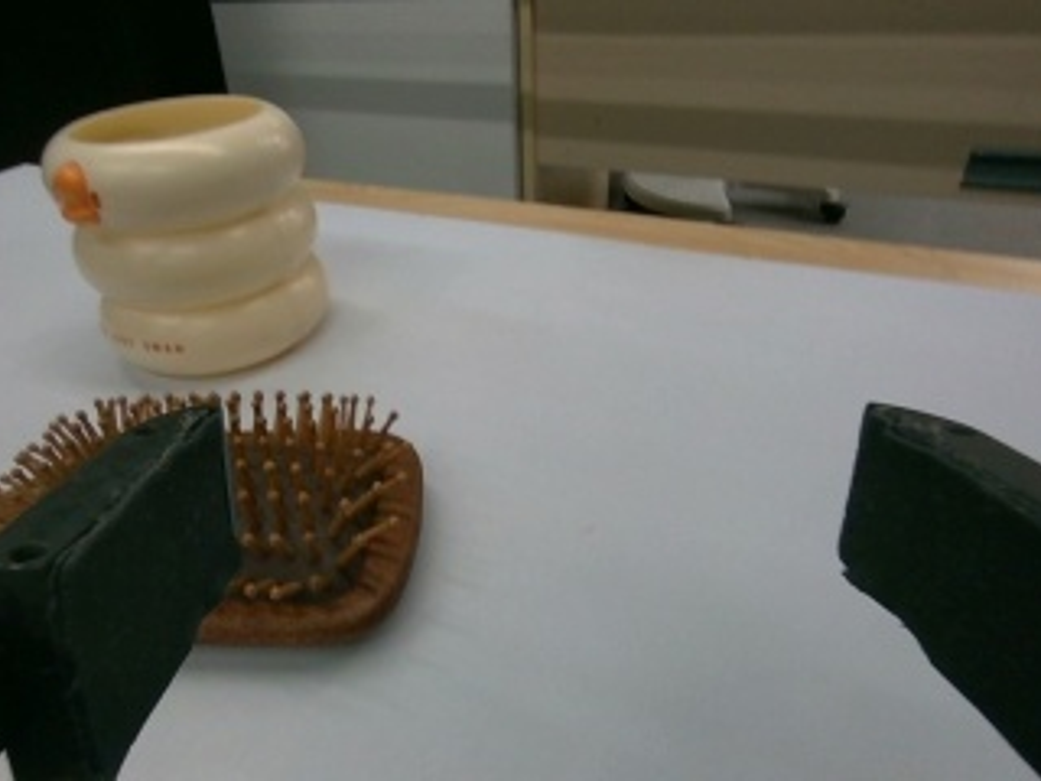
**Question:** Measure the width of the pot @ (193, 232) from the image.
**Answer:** ~9.5 cm

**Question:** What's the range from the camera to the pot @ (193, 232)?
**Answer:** ~27.0 cm

